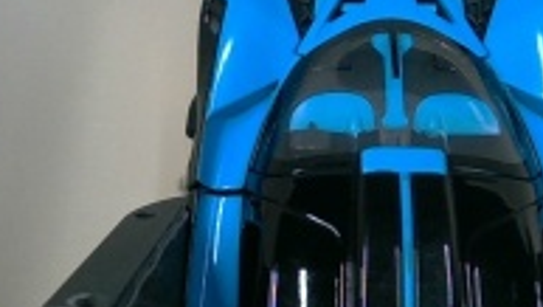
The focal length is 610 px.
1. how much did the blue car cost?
Can't tell its price from the photo.
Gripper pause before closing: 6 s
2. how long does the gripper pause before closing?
It pauses for 6 s before closing.
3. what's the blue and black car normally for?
play or display
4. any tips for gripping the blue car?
grip the sides gently, avoid thin parts
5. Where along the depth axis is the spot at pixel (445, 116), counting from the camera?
8.8cm
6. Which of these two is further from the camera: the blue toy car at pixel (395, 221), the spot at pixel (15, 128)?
the spot at pixel (15, 128)
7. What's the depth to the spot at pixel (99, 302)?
6.9cm
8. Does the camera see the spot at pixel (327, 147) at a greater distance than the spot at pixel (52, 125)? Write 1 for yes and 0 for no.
0
